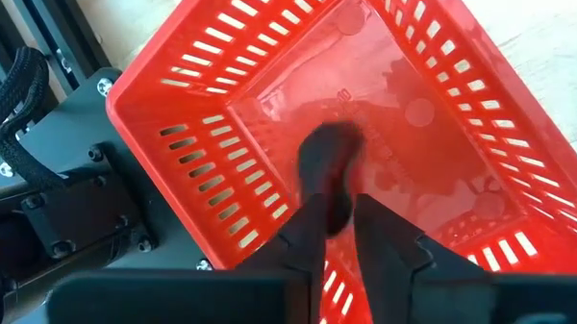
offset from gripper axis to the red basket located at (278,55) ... 2.5 cm left and 4.9 cm up.
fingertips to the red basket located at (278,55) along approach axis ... 5.9 cm.
